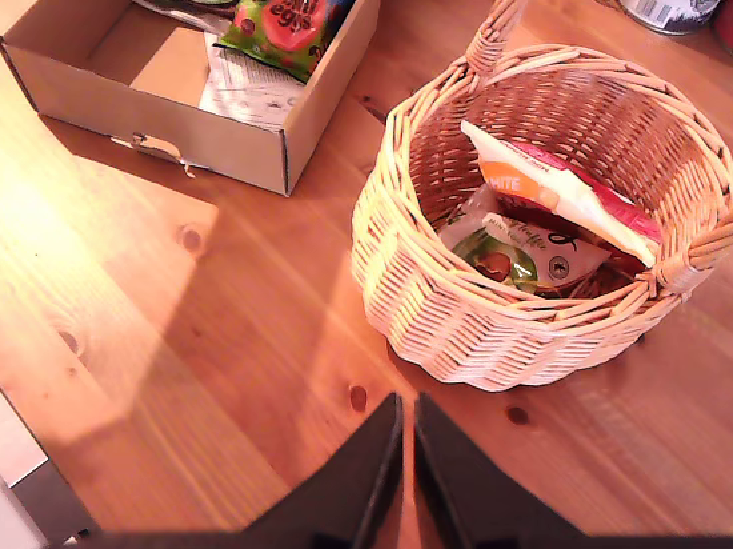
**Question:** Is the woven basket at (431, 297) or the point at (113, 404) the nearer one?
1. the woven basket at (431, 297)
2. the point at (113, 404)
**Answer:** 1.

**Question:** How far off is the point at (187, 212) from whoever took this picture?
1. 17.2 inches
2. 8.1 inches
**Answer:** 1.

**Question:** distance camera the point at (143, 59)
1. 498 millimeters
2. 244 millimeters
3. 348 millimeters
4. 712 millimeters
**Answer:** 1.

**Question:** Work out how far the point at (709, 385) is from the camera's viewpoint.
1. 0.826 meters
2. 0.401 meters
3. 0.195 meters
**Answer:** 2.

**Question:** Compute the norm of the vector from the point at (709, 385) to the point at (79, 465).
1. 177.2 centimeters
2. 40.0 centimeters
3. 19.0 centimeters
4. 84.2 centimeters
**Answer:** 2.

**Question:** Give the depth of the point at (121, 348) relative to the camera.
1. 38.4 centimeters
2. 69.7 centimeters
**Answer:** 1.

